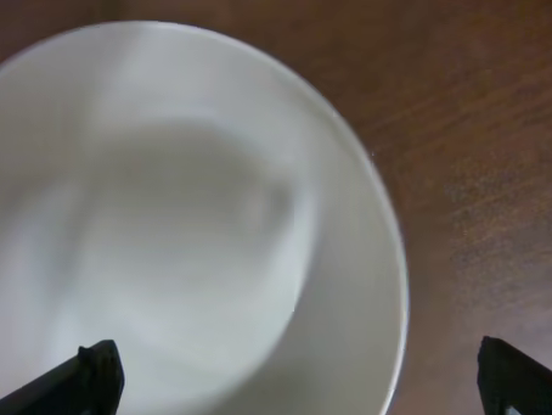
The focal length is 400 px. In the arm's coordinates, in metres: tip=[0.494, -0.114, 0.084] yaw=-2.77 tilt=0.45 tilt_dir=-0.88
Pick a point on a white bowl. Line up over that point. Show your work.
White bowl: at (150, 208)
Going straight down, the gripper lands at: (319, 293)
Offset right in the image: about -0.085 m
Offset up in the image: about 0.038 m
Image right, in the arm's axes = (cos(yaw), sin(yaw)) = (cos(-2.77), sin(-2.77)) = (-0.932, -0.363)
Image up, in the arm's axes = (-sin(yaw), cos(yaw)) = (0.363, -0.932)
Move = offset right * image right + offset up * image up = -0.085 * (-0.932, -0.363) + 0.038 * (0.363, -0.932) = (0.093, -0.005) m
New position = tip + move = (0.494, -0.114) + (0.093, -0.005) = (0.587, -0.119) m
Length of the move = sqrt(0.093^2 + (-0.005)^2) = 0.093 m
Already lined up (within 0.02 m)? 0.093 >= 0.02, so no
